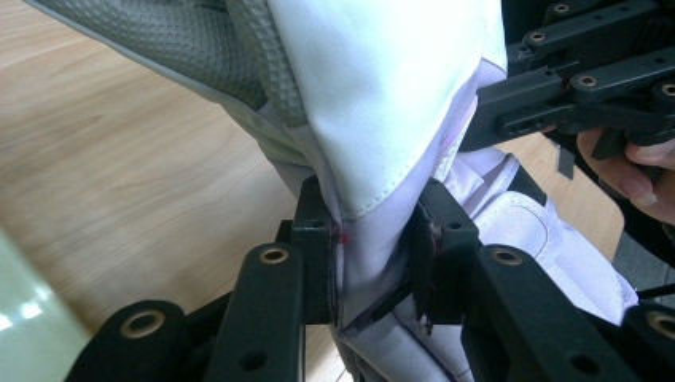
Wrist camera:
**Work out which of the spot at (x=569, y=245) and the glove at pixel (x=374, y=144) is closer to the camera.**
glove at pixel (x=374, y=144)

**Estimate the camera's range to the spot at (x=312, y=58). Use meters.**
0.065

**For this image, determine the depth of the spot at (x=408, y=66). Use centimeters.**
7.1

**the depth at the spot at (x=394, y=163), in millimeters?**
74

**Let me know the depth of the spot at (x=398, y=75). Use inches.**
2.7

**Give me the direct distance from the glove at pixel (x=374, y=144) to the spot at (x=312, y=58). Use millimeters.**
21

